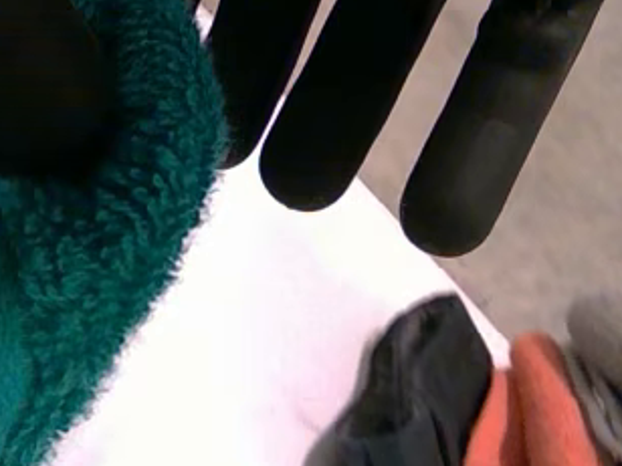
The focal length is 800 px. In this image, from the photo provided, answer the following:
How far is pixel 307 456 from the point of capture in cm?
39.1

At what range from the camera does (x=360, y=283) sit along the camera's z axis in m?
0.59

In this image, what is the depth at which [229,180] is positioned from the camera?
526 mm

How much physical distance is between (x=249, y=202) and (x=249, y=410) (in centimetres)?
18.3

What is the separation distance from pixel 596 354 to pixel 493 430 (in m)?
0.07

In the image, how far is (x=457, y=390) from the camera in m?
0.42

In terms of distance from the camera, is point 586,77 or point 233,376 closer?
point 233,376

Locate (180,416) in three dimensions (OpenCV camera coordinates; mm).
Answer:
(-56, 78, 335)

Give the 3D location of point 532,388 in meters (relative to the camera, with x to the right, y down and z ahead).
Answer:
(0.113, 0.081, 0.430)

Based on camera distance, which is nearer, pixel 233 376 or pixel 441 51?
pixel 233 376

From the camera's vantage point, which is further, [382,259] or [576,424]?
[382,259]

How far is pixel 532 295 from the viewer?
0.78m

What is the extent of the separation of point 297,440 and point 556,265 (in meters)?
0.44

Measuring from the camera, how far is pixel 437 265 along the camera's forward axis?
779 mm

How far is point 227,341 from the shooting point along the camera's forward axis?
1.311 ft

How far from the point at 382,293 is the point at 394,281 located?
42 mm

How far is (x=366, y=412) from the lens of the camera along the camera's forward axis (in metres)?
0.42

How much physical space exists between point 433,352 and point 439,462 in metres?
0.07

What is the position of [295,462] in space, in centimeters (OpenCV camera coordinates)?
(-0.8, 10.9, 37.9)

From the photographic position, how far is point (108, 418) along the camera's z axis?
0.985ft

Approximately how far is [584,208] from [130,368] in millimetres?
527
